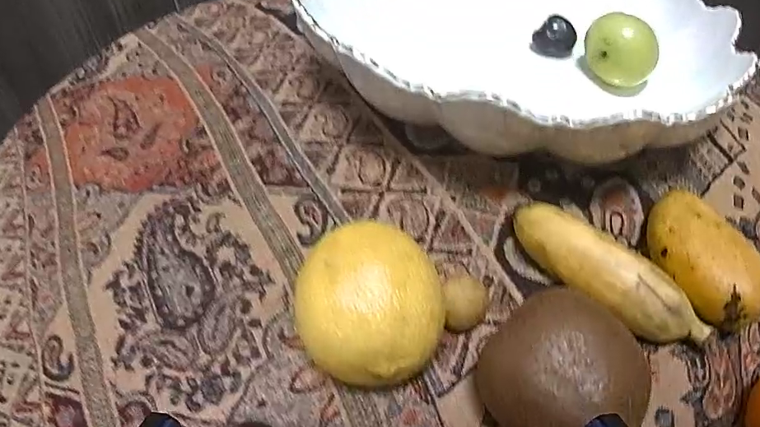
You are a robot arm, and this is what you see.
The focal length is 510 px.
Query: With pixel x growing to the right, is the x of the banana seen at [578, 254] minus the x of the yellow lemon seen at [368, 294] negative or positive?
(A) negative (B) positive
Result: (B)
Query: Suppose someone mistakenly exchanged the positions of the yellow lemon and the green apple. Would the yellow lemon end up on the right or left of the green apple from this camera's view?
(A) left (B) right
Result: (B)
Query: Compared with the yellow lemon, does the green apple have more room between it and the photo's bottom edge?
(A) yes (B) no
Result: (A)
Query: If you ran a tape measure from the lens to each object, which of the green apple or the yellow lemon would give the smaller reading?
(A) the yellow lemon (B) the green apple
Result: (A)
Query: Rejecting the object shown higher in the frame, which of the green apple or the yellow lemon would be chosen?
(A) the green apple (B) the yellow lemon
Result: (B)
